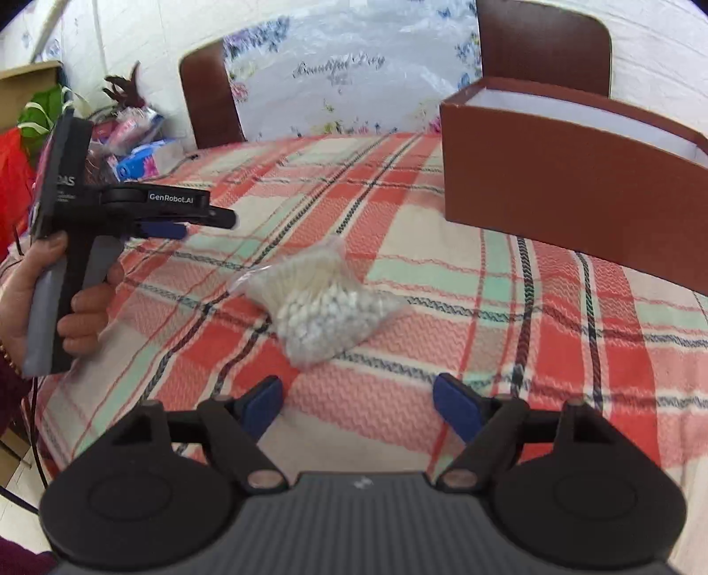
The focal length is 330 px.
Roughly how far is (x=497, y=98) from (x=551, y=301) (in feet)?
0.901

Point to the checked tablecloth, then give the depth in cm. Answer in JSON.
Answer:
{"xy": [398, 208], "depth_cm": 29.0}

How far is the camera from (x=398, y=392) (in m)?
0.156

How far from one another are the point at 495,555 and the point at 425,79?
1.815 feet

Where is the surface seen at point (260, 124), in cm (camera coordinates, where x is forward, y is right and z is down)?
(57.2, -20.4, -36.4)

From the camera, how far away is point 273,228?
29.1 centimetres

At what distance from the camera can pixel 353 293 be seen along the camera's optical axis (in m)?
0.178

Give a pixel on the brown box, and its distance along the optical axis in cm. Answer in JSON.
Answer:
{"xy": [571, 186], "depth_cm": 18.9}

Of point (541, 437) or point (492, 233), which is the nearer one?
point (541, 437)

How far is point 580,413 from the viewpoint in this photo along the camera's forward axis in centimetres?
7.6

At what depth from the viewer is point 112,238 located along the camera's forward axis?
0.573 feet

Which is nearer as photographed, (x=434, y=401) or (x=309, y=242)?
(x=434, y=401)

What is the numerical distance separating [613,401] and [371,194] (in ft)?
0.895

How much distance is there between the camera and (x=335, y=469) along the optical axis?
0.432 feet

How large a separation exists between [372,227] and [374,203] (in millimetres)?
45

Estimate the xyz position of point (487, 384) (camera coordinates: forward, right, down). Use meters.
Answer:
(0.151, 0.062, 0.039)

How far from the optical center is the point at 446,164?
0.236m

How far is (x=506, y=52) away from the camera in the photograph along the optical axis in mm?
343
